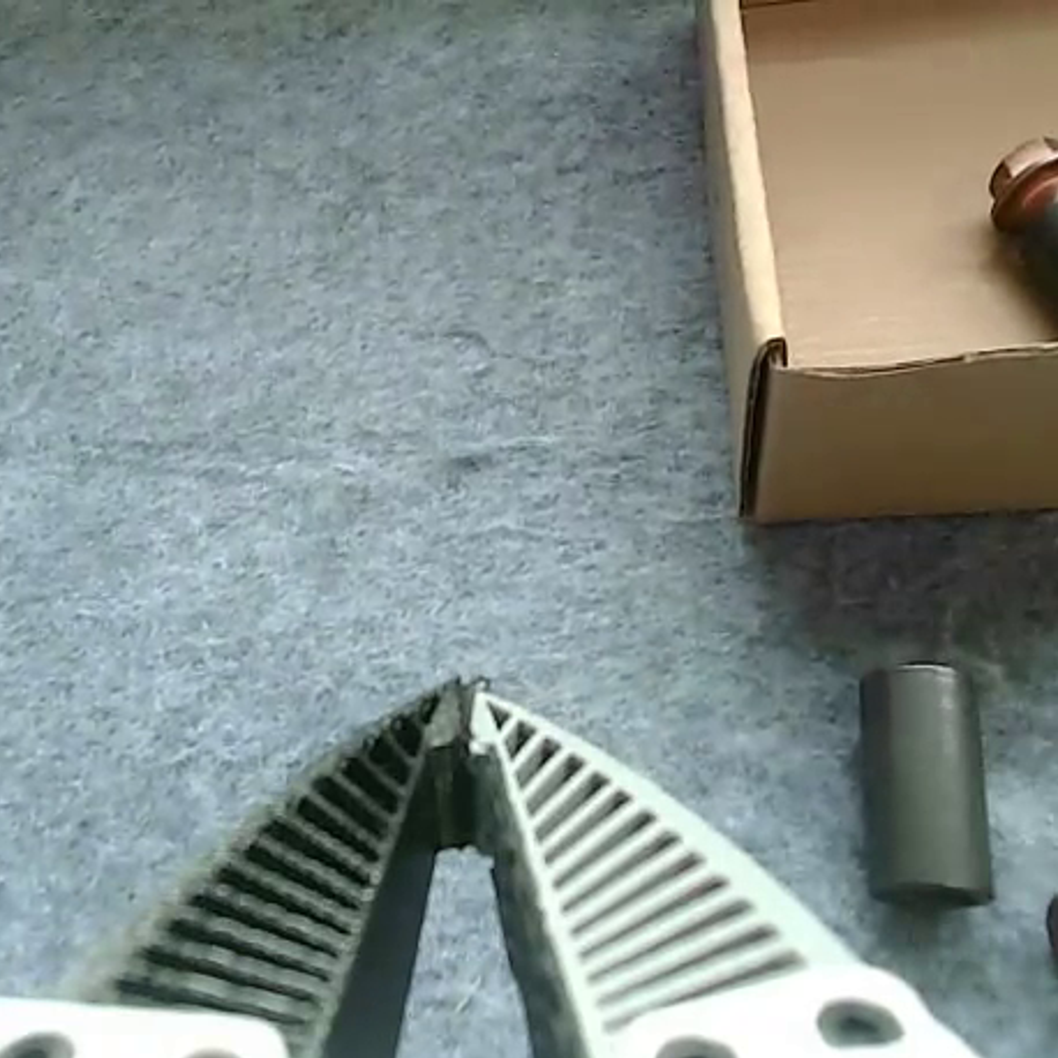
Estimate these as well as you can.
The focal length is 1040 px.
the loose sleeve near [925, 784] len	3.5 cm
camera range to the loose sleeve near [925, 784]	15.6 cm
